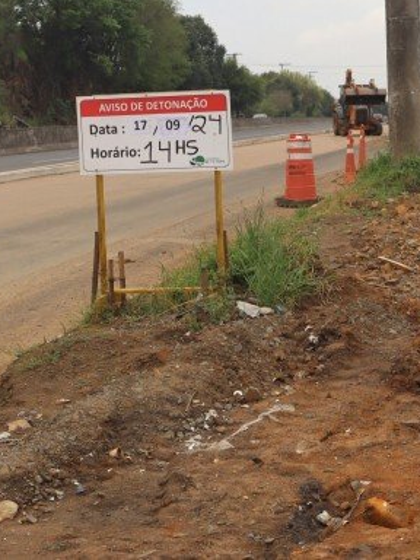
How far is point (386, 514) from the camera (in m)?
3.930
